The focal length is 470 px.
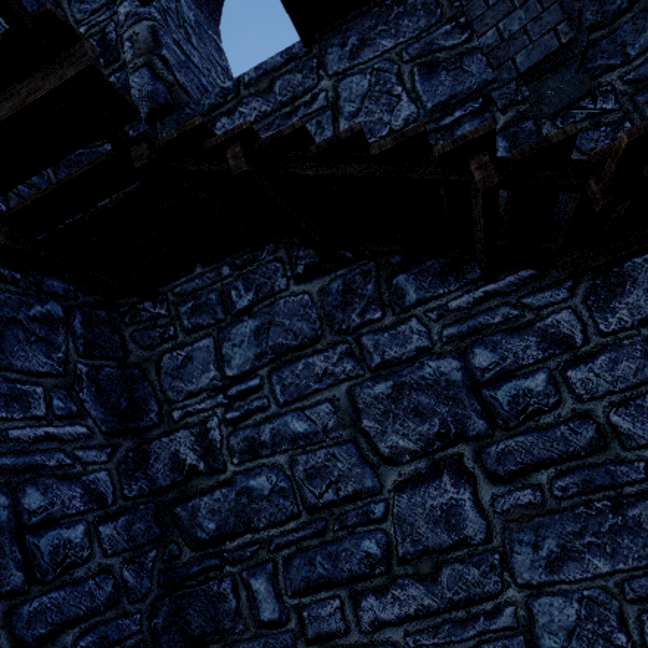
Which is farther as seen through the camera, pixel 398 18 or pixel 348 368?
pixel 398 18

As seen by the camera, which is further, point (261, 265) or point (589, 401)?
point (261, 265)

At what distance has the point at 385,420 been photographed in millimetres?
4181

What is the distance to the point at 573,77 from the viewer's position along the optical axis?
411 cm

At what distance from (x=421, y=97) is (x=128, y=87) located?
3.58 meters

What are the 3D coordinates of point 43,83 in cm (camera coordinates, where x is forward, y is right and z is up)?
(301, -167, 142)

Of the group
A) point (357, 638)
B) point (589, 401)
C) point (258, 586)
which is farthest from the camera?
point (258, 586)

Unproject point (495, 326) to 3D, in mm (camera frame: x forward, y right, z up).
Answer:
(4020, 1490, -31)

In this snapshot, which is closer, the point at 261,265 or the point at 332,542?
the point at 332,542

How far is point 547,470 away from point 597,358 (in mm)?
991

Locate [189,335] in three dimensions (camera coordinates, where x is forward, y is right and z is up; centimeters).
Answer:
(505, -141, -14)

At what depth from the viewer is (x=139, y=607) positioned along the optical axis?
4.14 meters

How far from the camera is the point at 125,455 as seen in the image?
4.70 m

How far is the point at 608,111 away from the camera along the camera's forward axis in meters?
4.05

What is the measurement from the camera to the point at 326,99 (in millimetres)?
5021

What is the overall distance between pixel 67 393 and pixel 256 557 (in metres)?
2.34

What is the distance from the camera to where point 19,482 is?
366 cm

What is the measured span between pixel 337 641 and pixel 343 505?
1164 millimetres

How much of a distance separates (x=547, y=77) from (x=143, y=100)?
422 centimetres

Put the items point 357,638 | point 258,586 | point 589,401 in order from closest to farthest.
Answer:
point 589,401, point 357,638, point 258,586

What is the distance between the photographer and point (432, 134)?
4.55m

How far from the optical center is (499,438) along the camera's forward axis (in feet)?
12.6

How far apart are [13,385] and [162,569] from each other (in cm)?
216
